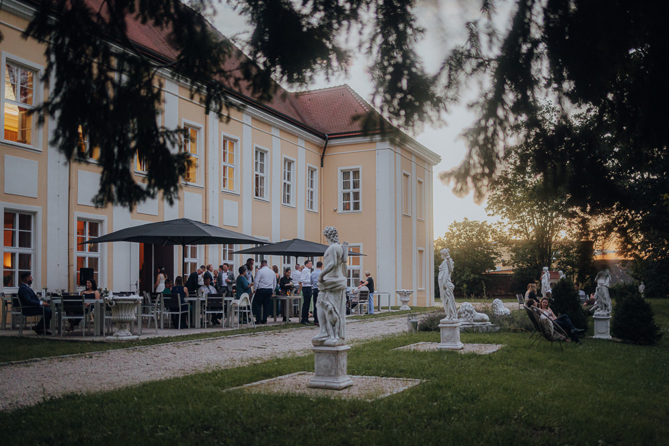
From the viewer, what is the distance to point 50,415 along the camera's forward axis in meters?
6.42

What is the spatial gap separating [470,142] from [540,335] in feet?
33.7

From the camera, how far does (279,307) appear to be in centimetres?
2219

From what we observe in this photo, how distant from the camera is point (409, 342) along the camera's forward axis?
13.7m

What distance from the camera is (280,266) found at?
28.2m

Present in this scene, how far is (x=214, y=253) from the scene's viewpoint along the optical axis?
933 inches

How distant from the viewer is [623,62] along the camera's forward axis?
14.0ft

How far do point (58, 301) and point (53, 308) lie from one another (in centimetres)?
19

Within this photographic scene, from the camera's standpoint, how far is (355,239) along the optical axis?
1222 inches

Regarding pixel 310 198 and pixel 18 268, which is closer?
pixel 18 268

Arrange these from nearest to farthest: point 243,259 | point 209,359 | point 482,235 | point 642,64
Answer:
point 642,64, point 209,359, point 243,259, point 482,235

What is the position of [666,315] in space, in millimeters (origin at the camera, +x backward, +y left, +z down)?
(-27931, -14024, 3918)

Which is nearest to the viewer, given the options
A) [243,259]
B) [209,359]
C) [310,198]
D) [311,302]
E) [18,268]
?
[209,359]

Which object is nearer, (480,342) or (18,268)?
(480,342)

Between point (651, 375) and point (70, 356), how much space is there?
9.18 meters

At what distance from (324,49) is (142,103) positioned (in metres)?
1.52

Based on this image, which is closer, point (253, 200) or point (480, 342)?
point (480, 342)

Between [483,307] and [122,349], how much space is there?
11628mm

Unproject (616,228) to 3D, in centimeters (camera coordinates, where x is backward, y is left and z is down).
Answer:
(-421, -179, 3)

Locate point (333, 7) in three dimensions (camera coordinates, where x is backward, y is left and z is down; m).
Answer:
(-4.44, 0.01, -1.44)

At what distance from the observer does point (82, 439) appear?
563 cm

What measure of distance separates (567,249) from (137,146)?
324 centimetres

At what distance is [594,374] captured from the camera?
9600 millimetres
